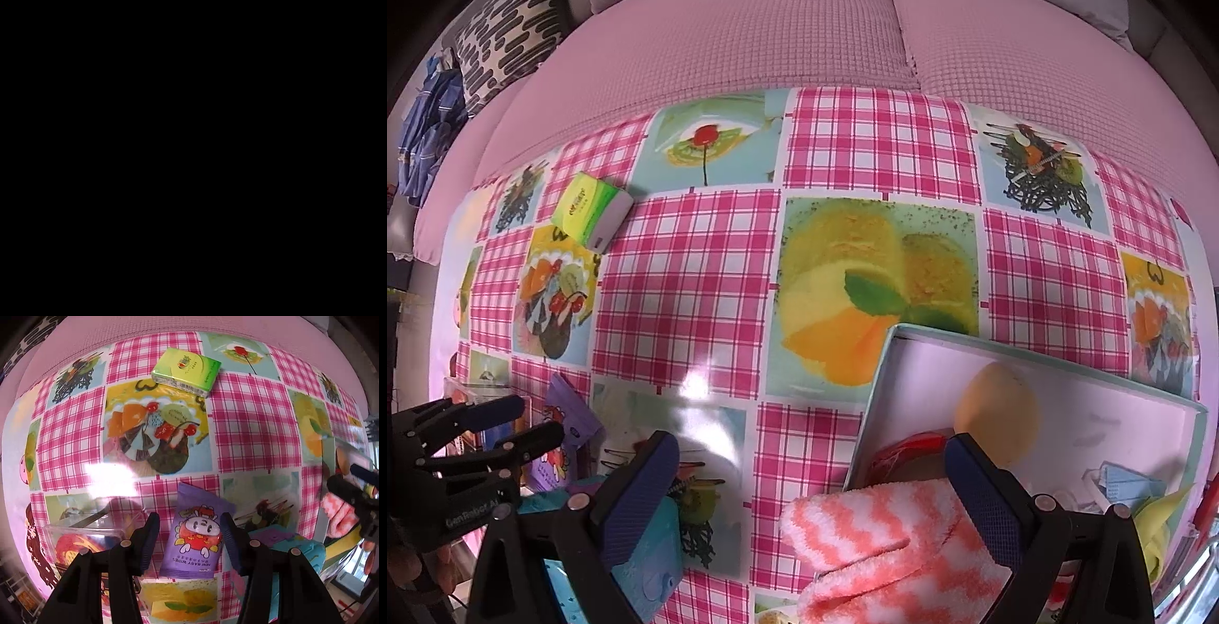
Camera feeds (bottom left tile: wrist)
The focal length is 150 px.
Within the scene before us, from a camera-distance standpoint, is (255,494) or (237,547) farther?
(255,494)

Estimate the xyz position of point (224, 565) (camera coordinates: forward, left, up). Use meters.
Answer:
(0.153, -0.044, -0.106)

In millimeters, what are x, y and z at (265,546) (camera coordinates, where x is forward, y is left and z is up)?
(70, -45, -39)

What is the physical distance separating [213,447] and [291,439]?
11.0 centimetres

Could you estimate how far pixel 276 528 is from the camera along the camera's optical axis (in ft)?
0.446

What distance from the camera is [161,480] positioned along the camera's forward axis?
142 mm

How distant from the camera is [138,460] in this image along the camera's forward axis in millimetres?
139

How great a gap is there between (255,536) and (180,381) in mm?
172

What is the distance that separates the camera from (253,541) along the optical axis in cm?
7.6

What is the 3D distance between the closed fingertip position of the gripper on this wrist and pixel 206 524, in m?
0.019

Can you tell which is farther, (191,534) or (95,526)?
(191,534)

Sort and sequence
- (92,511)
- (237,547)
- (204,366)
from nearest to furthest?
(237,547) → (204,366) → (92,511)

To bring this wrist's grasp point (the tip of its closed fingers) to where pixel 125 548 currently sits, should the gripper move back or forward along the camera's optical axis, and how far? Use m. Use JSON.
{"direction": "back", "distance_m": 0.062}

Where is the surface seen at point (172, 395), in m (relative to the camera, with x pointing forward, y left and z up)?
(0.138, 0.017, 0.090)

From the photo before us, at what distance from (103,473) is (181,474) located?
84 millimetres

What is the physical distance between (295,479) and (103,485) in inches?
9.10

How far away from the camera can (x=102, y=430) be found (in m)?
0.132

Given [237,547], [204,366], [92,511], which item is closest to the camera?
[237,547]

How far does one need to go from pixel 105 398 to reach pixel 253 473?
190mm

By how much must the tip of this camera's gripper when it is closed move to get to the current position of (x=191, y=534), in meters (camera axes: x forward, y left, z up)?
(0.001, -0.002, -0.018)

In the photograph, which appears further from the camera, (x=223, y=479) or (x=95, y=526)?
(x=223, y=479)

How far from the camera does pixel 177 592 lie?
150 millimetres

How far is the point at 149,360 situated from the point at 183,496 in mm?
170

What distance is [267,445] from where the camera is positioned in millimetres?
147

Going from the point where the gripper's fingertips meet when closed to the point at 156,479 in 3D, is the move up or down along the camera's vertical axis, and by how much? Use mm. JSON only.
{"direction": "up", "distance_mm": 34}

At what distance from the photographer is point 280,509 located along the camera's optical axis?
0.154 meters

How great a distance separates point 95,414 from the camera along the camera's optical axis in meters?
0.130
